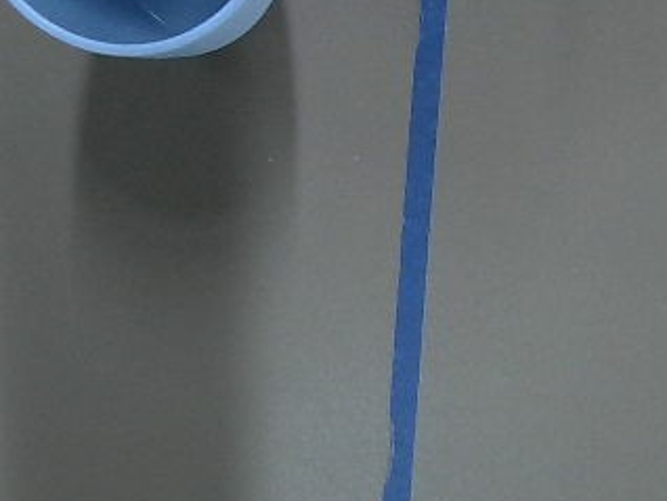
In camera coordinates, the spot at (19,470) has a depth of 368 mm.
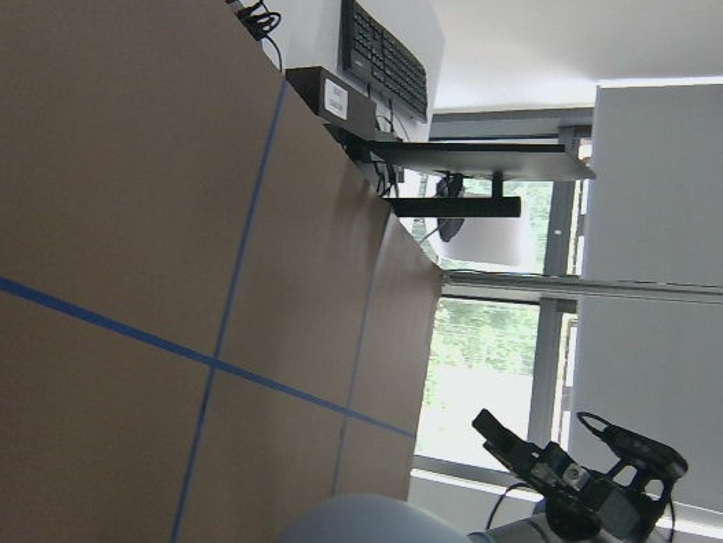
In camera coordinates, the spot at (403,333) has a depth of 1343 mm.
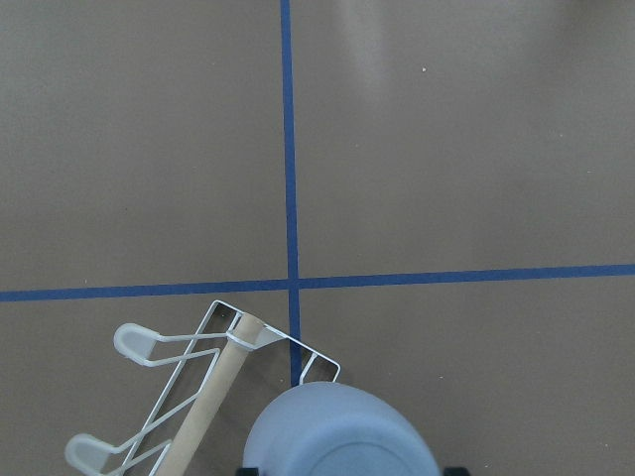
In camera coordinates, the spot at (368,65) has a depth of 467 mm.
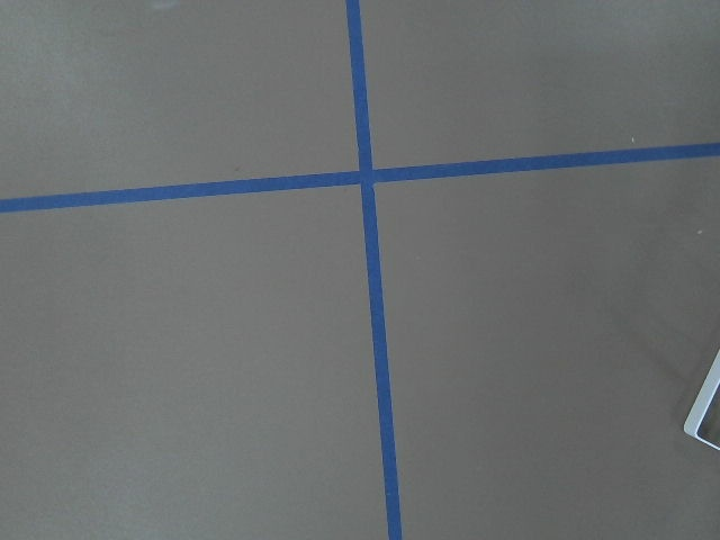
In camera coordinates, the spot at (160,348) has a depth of 393 mm.
